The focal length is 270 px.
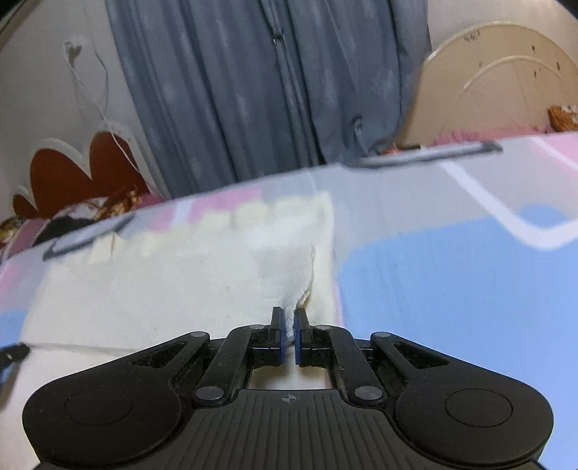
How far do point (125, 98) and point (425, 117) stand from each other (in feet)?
4.71

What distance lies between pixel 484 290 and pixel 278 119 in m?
1.12

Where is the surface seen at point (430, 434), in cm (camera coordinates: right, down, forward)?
(2.8, 3.7, 3.9)

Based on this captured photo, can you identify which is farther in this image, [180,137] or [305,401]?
[180,137]

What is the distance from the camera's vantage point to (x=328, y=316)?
0.15 m

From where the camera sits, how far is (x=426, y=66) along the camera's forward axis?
866mm

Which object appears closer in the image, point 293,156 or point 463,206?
point 463,206

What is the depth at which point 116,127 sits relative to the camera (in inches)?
41.22

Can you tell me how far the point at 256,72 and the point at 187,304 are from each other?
1.09m

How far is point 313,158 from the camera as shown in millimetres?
1145

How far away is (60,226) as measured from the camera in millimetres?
815

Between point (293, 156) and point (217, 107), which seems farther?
point (293, 156)

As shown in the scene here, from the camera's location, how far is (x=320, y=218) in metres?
0.24

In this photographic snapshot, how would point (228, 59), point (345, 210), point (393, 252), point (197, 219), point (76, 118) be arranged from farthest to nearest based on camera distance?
point (76, 118)
point (228, 59)
point (197, 219)
point (345, 210)
point (393, 252)

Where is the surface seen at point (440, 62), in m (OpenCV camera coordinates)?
(0.685, -0.850, 0.844)

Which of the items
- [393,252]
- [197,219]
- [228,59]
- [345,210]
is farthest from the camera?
[228,59]

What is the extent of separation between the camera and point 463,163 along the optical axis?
0.881 feet

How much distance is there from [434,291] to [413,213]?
90 mm

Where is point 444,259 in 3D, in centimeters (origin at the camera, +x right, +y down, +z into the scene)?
(11.5, 0.6, 17.4)

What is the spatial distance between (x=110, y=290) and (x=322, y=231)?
20.3 centimetres

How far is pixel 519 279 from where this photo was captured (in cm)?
13.9

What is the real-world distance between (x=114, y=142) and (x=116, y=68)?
15.69 inches

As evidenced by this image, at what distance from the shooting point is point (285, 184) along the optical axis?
0.32m
